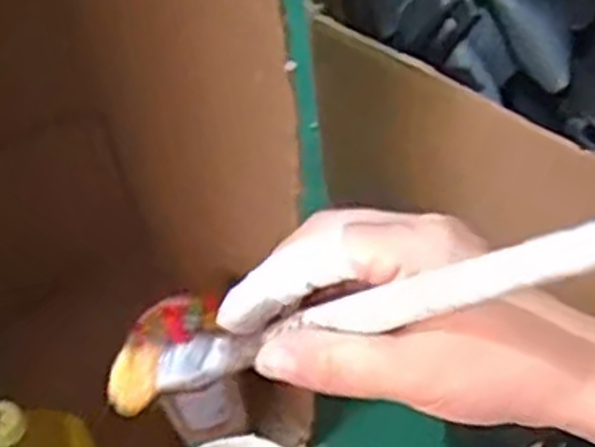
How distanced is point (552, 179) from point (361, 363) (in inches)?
16.91

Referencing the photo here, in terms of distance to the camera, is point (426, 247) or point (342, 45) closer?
point (426, 247)

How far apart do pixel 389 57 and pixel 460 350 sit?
48.5 cm

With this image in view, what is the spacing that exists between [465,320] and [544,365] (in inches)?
1.25

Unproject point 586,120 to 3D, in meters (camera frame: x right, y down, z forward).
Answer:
(0.242, -0.086, 0.787)

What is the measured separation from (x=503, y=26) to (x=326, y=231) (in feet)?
1.83

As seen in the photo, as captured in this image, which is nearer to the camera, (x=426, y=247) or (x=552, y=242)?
(x=552, y=242)

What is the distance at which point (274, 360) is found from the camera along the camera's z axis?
0.34m

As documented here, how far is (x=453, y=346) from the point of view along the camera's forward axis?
32.3 centimetres

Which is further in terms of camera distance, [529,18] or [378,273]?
[529,18]

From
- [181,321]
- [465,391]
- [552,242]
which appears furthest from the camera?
[181,321]

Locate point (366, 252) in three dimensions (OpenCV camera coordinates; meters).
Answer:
(0.025, 0.011, 0.344)

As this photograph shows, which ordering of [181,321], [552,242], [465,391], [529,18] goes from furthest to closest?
1. [529,18]
2. [181,321]
3. [465,391]
4. [552,242]

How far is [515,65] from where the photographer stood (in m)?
0.83

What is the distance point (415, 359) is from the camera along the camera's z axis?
12.82 inches

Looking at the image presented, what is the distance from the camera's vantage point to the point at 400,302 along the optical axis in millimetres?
325

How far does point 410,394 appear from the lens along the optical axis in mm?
329

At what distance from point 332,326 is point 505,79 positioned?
0.53 metres

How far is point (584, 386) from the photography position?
1.061ft

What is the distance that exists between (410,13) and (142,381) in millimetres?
563

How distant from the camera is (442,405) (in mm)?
332

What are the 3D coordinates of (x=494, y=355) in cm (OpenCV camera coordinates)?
(6.8, 4.6, 32.3)

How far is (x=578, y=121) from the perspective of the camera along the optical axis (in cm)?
78.8
